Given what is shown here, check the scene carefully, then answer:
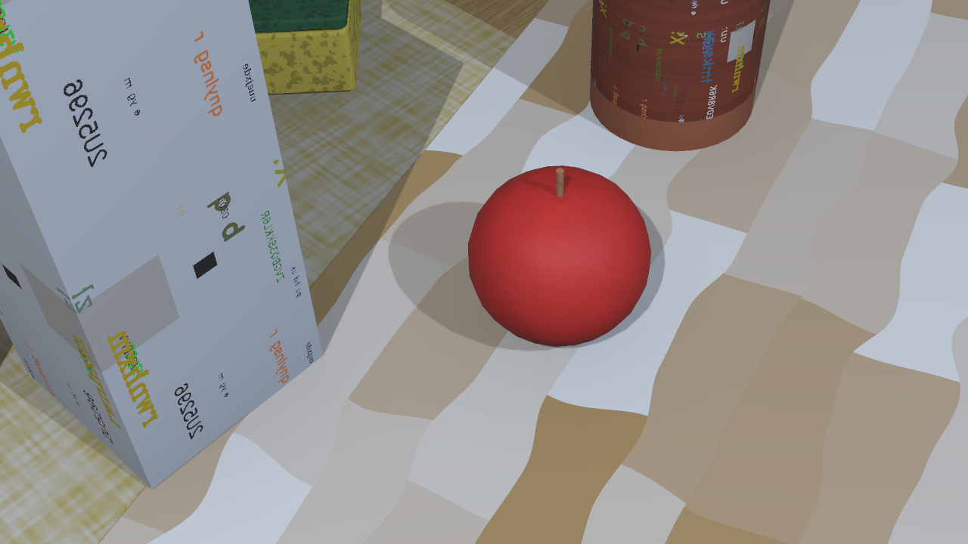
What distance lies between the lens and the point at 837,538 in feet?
1.18

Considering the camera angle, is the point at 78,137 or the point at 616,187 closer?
the point at 78,137

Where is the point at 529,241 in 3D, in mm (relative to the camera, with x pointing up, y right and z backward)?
(10, 14, -376)

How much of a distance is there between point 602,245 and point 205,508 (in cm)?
14.8

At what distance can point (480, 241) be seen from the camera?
0.39m

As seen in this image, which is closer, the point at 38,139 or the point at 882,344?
the point at 38,139

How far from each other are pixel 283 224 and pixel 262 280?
19mm

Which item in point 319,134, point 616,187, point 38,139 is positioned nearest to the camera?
point 38,139

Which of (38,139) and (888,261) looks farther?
(888,261)

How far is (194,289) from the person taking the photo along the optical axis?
348 mm

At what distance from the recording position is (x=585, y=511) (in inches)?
14.51

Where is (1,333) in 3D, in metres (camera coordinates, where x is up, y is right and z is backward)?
(-0.022, -0.171, -0.428)

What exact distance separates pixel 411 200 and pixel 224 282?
124mm

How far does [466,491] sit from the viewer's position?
1.230ft

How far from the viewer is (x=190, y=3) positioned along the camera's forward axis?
29.5cm

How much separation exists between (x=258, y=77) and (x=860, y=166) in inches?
9.96

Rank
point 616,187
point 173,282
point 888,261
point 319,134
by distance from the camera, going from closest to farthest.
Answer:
point 173,282, point 616,187, point 888,261, point 319,134

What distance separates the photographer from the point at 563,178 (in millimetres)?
378

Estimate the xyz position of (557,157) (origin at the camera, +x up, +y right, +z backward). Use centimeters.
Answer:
(4.5, 2.9, -47.9)

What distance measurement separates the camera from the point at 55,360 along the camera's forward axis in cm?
37.0

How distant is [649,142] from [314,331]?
161 millimetres

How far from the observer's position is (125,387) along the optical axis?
0.35 m

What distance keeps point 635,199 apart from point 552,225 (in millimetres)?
94
